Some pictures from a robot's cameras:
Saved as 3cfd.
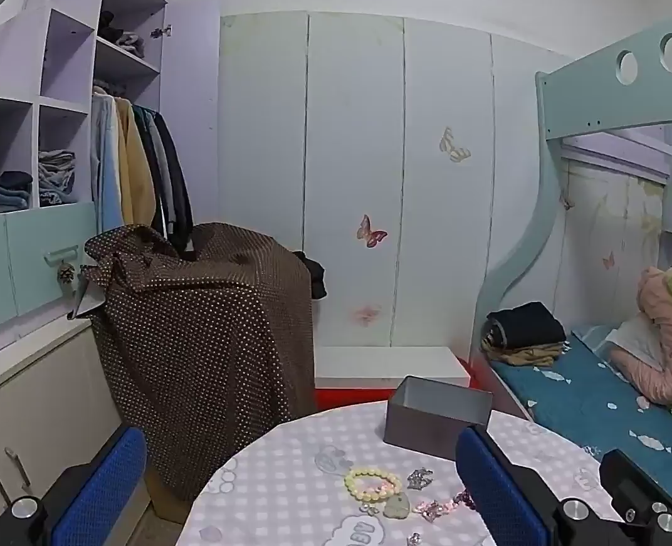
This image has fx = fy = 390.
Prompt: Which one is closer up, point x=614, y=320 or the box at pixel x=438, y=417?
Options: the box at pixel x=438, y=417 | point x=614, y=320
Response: the box at pixel x=438, y=417

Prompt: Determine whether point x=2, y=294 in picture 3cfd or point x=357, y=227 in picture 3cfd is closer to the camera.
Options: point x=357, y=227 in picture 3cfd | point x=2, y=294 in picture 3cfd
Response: point x=2, y=294 in picture 3cfd

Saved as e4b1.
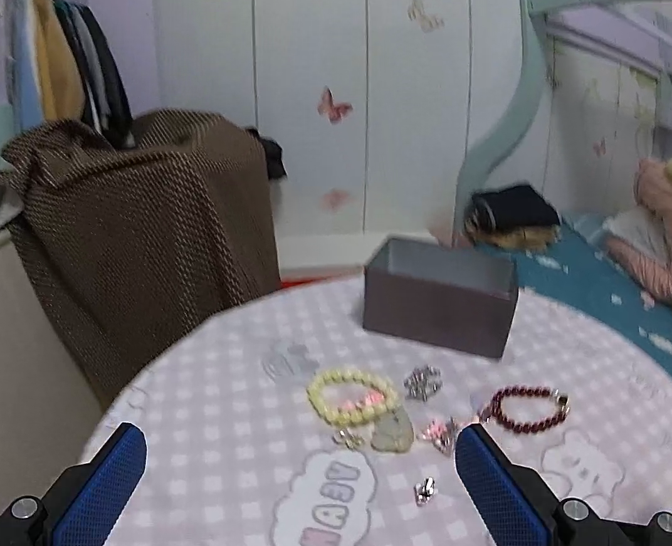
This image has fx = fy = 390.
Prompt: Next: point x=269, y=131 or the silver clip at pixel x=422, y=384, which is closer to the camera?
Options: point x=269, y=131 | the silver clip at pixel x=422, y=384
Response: the silver clip at pixel x=422, y=384

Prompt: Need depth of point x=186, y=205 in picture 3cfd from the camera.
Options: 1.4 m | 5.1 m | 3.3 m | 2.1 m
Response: 1.4 m

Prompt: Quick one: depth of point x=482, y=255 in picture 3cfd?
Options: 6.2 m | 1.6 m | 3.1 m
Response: 1.6 m

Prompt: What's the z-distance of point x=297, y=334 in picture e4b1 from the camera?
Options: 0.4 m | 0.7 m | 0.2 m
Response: 0.4 m

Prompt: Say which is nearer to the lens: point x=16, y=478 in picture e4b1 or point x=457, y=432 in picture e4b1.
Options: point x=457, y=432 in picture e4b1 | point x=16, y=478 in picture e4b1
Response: point x=457, y=432 in picture e4b1

